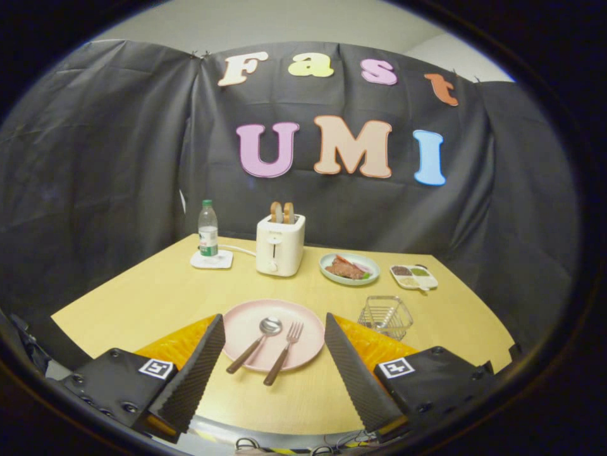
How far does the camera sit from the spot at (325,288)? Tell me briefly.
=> Somewhere near 21.4 in.
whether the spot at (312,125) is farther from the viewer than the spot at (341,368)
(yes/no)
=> yes
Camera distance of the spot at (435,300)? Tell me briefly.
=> Approximately 19.1 in.
